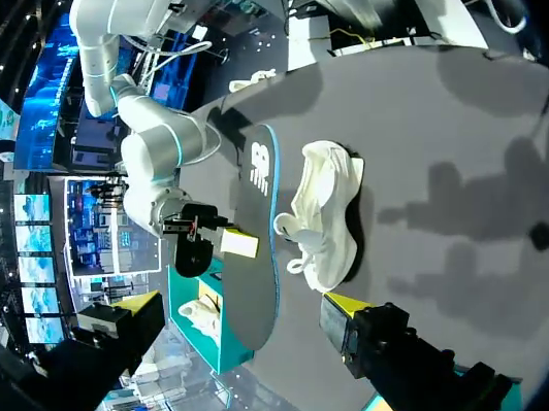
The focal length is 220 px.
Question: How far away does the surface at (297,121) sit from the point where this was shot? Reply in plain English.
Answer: From the lens, the surface at (297,121) is about 0.515m away.

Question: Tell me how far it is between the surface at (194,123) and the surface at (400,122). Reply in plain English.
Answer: A string stretched from the surface at (194,123) to the surface at (400,122) would measure 0.413m.

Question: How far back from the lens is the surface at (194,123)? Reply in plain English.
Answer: Relative to the camera, the surface at (194,123) sits at a depth of 0.412m.

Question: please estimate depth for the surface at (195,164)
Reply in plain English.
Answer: Seen from the camera, the surface at (195,164) lies at a depth of 0.864m.

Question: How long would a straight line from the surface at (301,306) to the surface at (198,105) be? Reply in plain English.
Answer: The actual distance between the surface at (301,306) and the surface at (198,105) is close to 2.583m.

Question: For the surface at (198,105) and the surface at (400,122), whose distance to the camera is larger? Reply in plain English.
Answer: Given the surface at (198,105) and the surface at (400,122), the farther one from the lens is the surface at (198,105).

